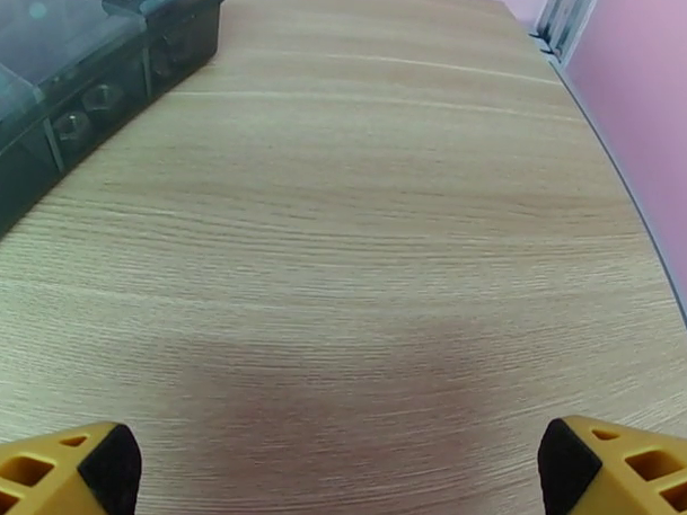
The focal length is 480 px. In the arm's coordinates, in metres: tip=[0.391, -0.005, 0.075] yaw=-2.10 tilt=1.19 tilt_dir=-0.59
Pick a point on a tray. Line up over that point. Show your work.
Tray: pixel (25, 80)
Spot straight below the gripper: (308, 496)
Error right in the image ≈ -0.137 m
Error up in the image ≈ 0.133 m
Image right, in the arm's axes = (cos(yaw), sin(yaw)) = (cos(-2.10), sin(-2.10)) = (-0.505, -0.863)
Image up, in the arm's axes = (-sin(yaw), cos(yaw)) = (0.863, -0.505)
Move = error right × image right + error up × image up = -0.137 × (-0.505, -0.863) + 0.133 × (0.863, -0.505) = (0.184, 0.051) m
Goal = tip + move = (0.391, -0.005) + (0.184, 0.051) = (0.575, 0.046) m
Length of the move = √(0.184² + 0.051²) = 0.191 m
Lined up already (within 0.02 m)? 0.191 ≥ 0.02, so no
